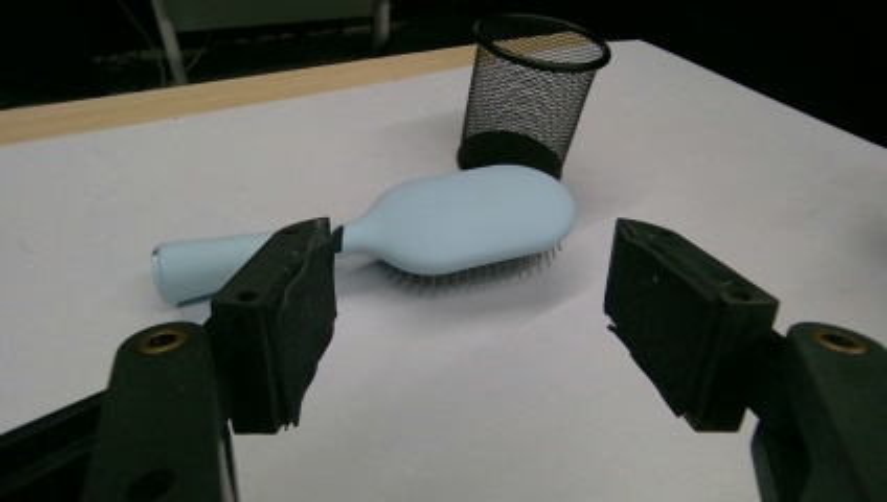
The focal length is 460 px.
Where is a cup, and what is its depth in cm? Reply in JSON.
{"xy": [509, 111], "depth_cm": 29.2}
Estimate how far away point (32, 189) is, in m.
0.28
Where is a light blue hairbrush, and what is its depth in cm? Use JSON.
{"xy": [478, 220], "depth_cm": 24.3}
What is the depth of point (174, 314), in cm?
22.6
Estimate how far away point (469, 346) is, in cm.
23.4
